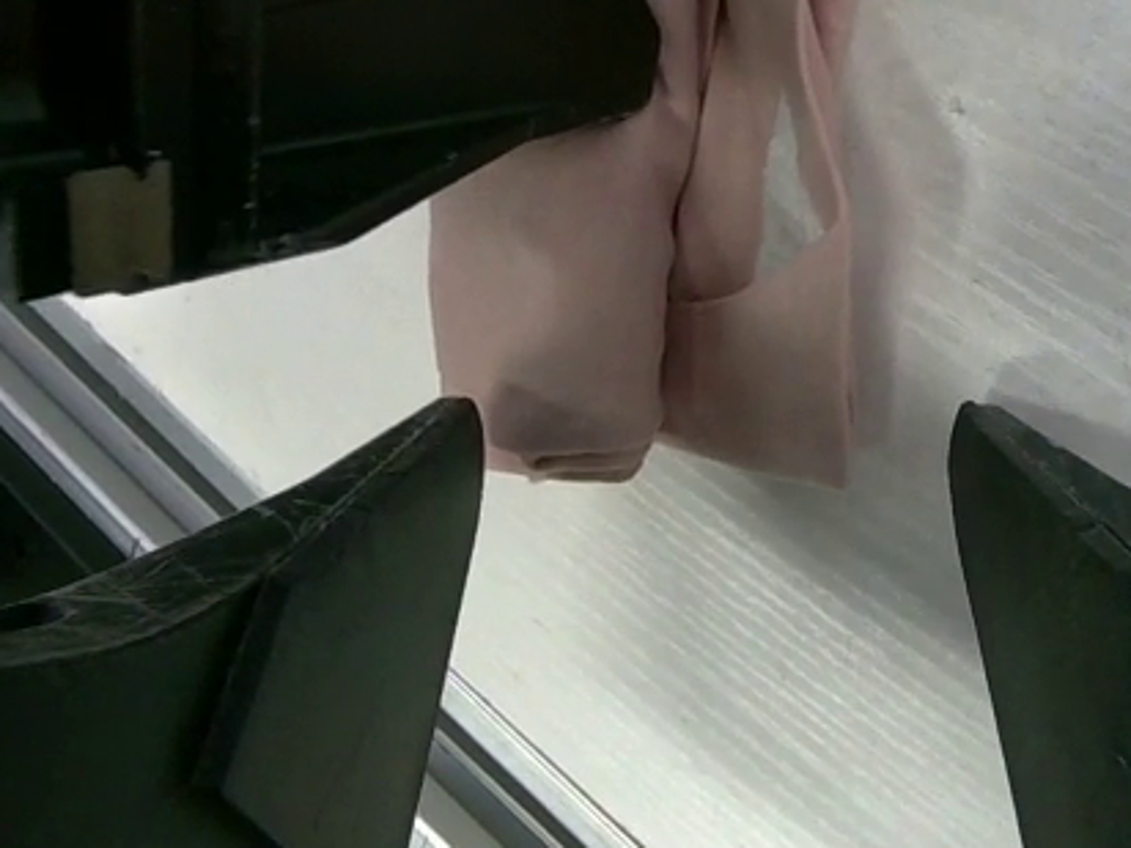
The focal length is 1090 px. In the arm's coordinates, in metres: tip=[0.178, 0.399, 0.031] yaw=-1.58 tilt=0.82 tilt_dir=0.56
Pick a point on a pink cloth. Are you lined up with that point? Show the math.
Pink cloth: pixel (608, 316)
Going straight down, the gripper lands at: (745, 379)
Error right in the picture ≈ -0.015 m
Error up in the picture ≈ 0.011 m
Picture right, in the arm's axes = (cos(yaw), sin(yaw)) = (cos(-1.58), sin(-1.58)) = (-0.009, -1.000)
Picture up, in the arm's axes = (-sin(yaw), cos(yaw)) = (1.000, -0.009)
Move = error right * picture right + error up * picture up = -0.015 * (-0.009, -1.000) + 0.011 * (1.000, -0.009) = (0.011, 0.015) m
New position = tip + move = (0.178, 0.399) + (0.011, 0.015) = (0.189, 0.414) m
Length of the move = sqrt(0.011^2 + 0.015^2) = 0.019 m
Lined up (within 0.02 m)? 0.019 < 0.02, so yes
